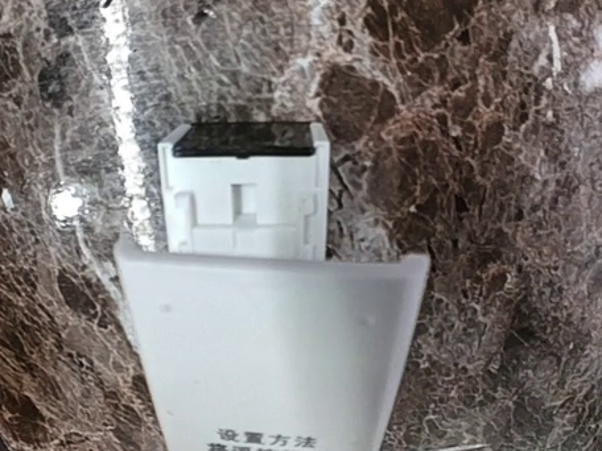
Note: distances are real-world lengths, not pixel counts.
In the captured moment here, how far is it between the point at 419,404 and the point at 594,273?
0.066 m

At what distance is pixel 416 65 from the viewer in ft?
0.299

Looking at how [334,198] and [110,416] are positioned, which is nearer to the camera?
[334,198]

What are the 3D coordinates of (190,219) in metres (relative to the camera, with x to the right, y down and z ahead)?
(-0.019, -0.001, 0.076)

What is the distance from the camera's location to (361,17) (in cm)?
8.7

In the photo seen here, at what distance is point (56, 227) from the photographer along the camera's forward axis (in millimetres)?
102

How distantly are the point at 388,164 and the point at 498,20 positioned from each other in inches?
1.65

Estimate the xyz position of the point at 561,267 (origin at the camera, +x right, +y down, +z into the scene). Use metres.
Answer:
(0.073, 0.012, 0.112)

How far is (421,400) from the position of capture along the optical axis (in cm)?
12.8

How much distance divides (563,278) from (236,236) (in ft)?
0.309

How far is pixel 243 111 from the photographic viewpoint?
94mm

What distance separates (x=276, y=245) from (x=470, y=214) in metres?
0.053

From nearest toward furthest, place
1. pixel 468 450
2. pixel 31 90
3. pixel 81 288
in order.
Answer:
pixel 31 90
pixel 81 288
pixel 468 450

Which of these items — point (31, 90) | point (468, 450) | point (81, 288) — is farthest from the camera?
point (468, 450)

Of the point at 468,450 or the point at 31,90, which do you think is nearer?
the point at 31,90

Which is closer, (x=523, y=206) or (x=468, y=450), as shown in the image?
(x=523, y=206)

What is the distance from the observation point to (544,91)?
9.4 centimetres

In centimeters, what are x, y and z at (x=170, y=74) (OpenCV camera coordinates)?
(-2.7, -3.2, 9.0)

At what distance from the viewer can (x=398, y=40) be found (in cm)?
8.9

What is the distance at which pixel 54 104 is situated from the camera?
0.297 ft

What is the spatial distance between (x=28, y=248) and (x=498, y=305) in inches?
5.03

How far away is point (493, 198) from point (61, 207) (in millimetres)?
106

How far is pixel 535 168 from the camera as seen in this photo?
10.1 centimetres
